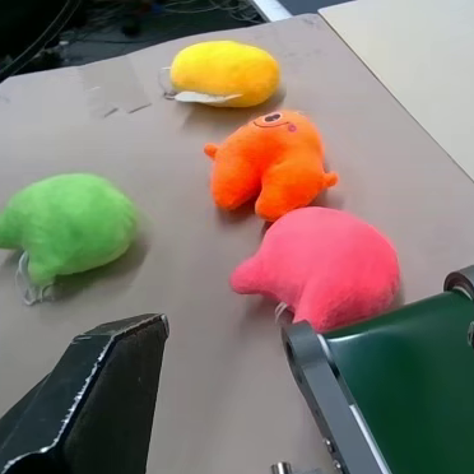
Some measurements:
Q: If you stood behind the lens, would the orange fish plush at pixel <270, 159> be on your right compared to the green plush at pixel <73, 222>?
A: Yes.
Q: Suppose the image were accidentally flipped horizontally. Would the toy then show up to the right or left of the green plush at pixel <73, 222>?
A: Left.
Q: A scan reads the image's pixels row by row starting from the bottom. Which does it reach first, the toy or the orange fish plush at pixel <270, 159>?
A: The toy.
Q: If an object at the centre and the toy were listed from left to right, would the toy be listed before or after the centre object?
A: After.
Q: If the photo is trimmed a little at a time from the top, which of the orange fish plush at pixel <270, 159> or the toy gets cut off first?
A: The orange fish plush.
